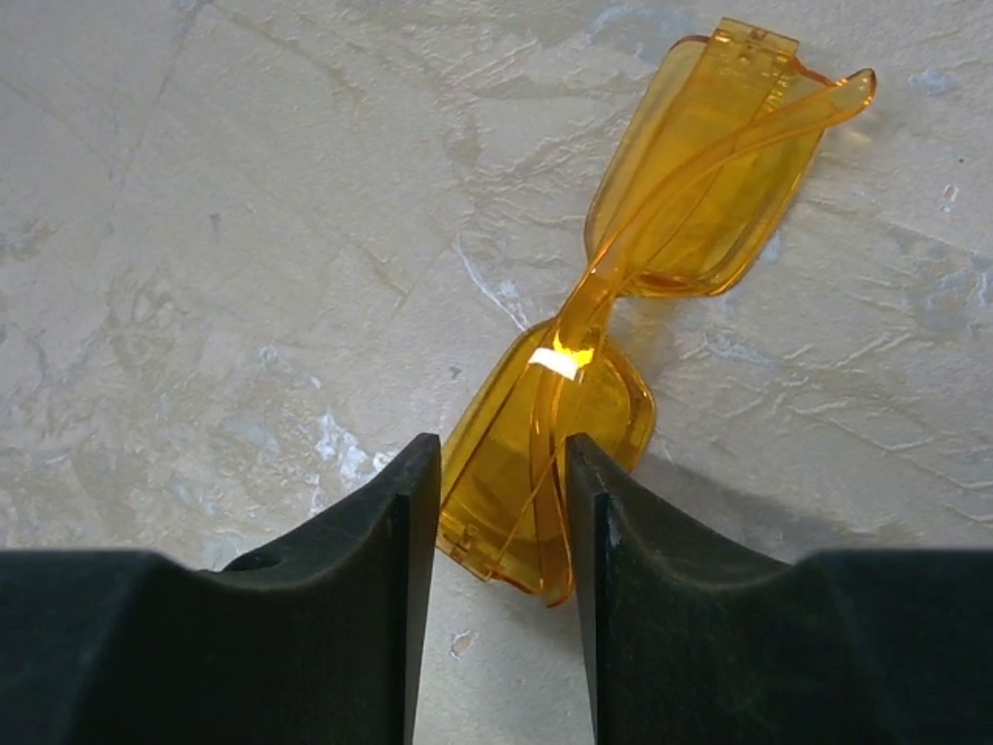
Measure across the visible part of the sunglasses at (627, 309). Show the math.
True size ≈ 15.7 cm
Endpoints: (469, 570), (792, 39)
Size in the image = √((792 − 469)² + (570 − 39)²) = 622 px
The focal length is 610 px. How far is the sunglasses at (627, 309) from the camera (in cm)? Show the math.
Distance = focal length × true size / size in the image = 610 × 15.7 / 622 = 15.4 cm
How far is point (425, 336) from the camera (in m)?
0.178
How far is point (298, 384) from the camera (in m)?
0.189
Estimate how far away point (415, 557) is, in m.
0.106
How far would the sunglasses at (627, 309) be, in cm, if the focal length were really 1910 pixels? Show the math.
Distance = focal length × true size / size in the image = 1910 × 15.7 / 622 = 48.2 cm
